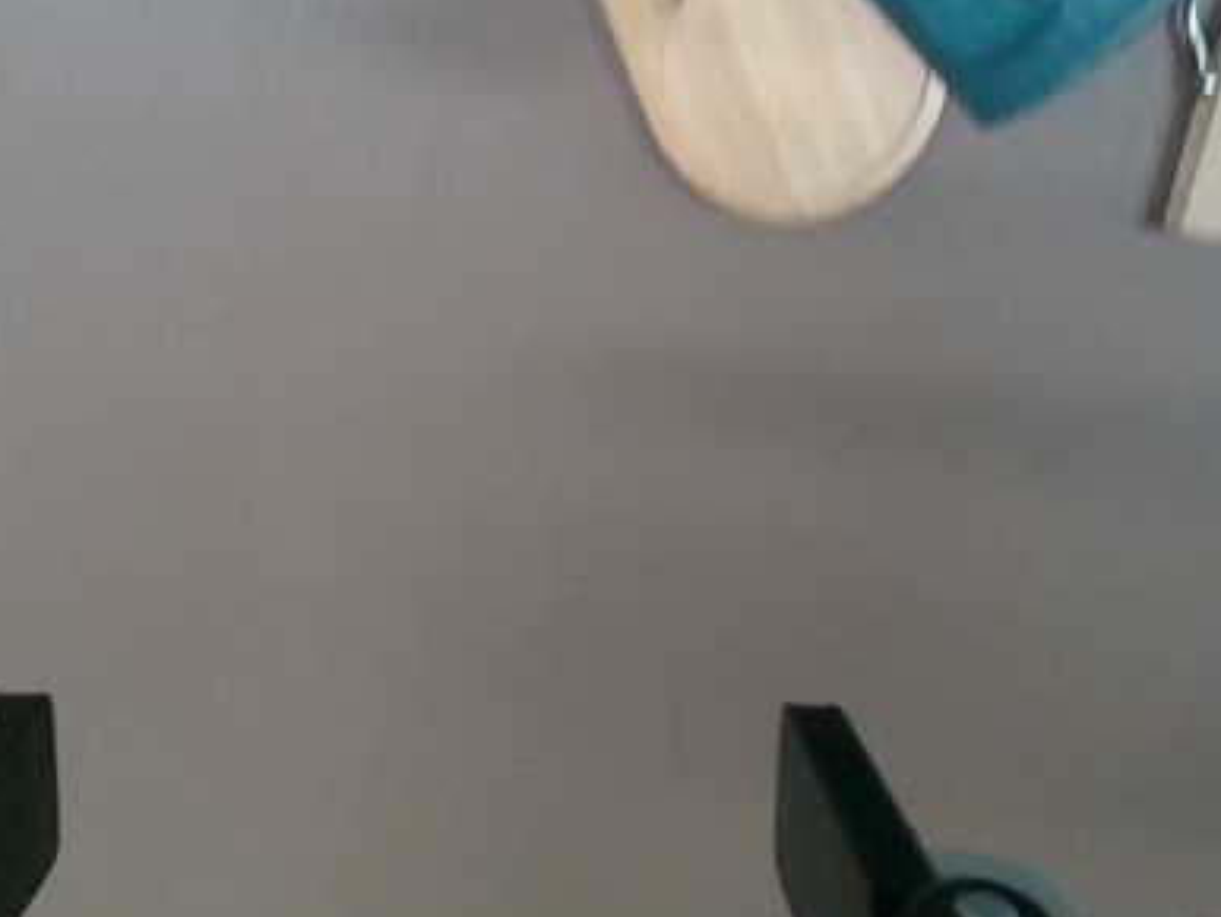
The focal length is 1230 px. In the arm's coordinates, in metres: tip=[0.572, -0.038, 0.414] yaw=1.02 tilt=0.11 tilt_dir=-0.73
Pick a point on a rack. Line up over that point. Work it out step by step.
Rack: pixel (760, 45)
Spot straight below the gripper: (491, 267)
Gap right in the image ≈ 0.122 m
Gap up in the image ≈ 0.098 m
Image right, in the arm's axes = (cos(yaw), sin(yaw)) = (cos(1.02), sin(1.02)) = (0.523, 0.852)
Image up, in the arm's axes = (-sin(yaw), cos(yaw)) = (-0.852, 0.523)
Move = gap right · image right + gap up · image up = 0.122 · (0.523, 0.852) + 0.098 · (-0.852, 0.523) = (-0.020, 0.155) m
Goal = tip + move = (0.572, -0.038) + (-0.020, 0.155) = (0.552, 0.117) m
Length of the move = √((-0.020)² + 0.155²) = 0.156 m
Lined up already (within 0.02 m)? 0.156 ≥ 0.02, so no
